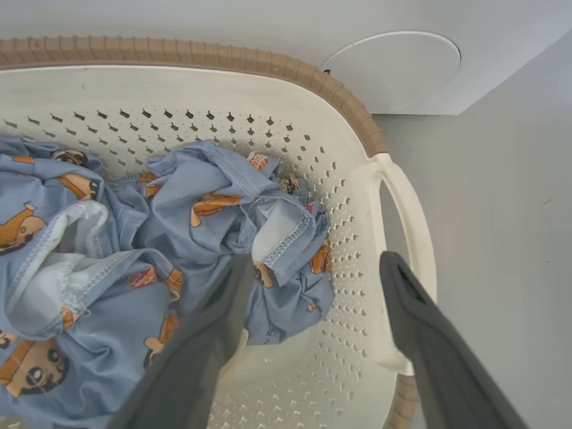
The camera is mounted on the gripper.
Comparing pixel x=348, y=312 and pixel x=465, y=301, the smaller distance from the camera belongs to pixel x=348, y=312.
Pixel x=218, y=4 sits 157 mm from the camera.
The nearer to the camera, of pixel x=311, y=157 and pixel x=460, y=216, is pixel x=311, y=157.
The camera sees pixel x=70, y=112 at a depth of 193 mm.
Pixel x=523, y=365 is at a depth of 289 mm.
